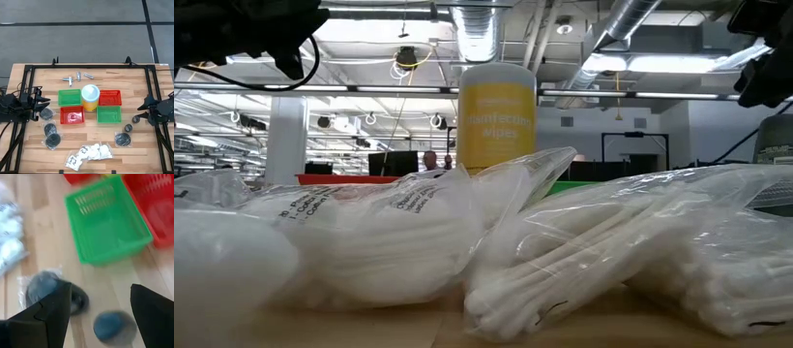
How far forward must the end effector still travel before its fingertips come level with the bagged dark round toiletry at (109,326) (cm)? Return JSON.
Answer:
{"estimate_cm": 2}
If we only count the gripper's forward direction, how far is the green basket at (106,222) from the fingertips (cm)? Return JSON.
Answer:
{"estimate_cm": 23}
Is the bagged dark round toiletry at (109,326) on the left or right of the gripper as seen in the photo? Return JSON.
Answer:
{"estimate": "right"}
